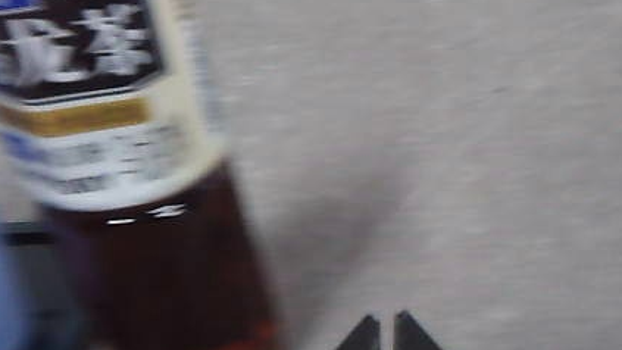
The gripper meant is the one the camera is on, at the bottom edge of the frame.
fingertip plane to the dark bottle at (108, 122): 6 cm
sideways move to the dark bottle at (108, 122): 7 cm left
